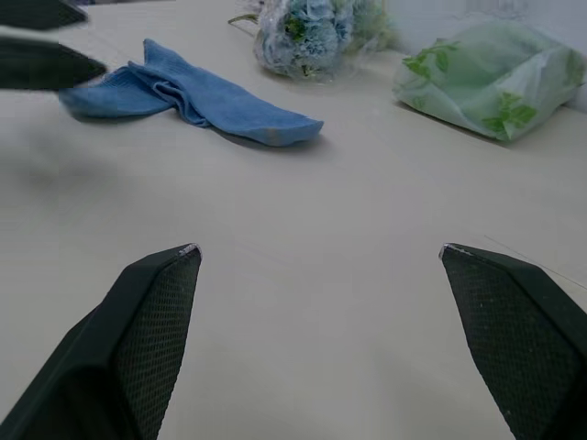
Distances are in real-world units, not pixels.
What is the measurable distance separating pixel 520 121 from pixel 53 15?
424 millimetres

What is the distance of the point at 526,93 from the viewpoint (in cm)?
35.8

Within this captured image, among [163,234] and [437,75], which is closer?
[163,234]

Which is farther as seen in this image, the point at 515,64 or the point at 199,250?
the point at 515,64

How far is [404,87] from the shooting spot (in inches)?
16.51

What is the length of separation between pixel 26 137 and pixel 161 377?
0.993 feet

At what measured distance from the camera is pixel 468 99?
1.272ft

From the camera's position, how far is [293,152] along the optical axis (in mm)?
320

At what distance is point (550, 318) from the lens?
2.41 inches

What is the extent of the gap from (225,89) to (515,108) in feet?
0.984

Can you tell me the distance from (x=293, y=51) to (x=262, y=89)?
2.36 inches

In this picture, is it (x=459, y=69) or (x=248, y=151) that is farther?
(x=459, y=69)

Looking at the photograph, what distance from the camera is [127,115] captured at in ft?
1.097

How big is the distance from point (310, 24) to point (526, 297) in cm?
42.2

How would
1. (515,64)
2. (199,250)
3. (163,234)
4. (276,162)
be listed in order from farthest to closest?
(515,64), (276,162), (163,234), (199,250)

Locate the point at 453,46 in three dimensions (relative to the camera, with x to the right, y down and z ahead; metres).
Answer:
(0.187, -0.201, 0.402)

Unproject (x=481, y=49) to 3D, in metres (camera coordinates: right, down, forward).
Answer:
(0.216, -0.193, 0.395)

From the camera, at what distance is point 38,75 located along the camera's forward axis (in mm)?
202

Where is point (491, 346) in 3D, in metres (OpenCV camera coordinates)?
(0.044, 0.028, 0.078)

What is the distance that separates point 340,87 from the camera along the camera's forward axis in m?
0.452

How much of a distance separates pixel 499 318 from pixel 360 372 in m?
0.092

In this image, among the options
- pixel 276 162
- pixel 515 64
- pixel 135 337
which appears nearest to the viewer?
pixel 135 337

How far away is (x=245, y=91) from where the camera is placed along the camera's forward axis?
37.8 centimetres
